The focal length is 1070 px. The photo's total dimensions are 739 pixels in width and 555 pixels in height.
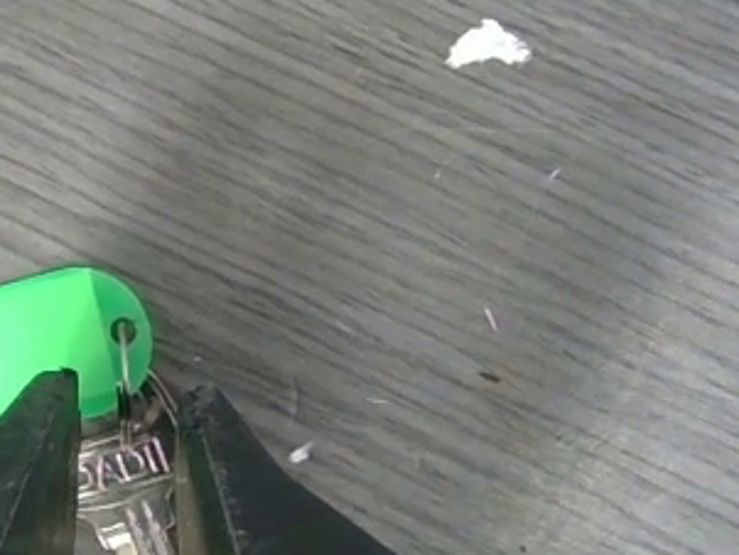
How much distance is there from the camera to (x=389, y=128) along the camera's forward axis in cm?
15.2

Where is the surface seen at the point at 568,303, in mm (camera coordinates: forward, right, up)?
(156, 26, -4)

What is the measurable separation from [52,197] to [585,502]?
8.8 cm

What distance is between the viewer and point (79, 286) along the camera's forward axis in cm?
14.9

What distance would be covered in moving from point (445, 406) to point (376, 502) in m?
0.017

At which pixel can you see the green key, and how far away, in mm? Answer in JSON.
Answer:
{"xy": [3, 362], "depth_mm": 149}

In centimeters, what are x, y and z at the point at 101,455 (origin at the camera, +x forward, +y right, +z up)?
(15.5, -4.0, -2.7)

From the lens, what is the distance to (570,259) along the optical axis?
0.155 meters

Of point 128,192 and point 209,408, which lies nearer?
point 209,408

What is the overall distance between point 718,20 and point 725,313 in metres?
0.039

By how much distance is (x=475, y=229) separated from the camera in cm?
15.4

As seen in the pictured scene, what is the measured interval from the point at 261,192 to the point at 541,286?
0.041m

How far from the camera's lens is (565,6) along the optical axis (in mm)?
152

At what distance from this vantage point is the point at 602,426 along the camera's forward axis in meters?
0.158

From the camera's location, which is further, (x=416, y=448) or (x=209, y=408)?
(x=416, y=448)

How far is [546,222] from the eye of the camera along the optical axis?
6.08 inches

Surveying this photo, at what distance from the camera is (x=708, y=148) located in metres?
0.154
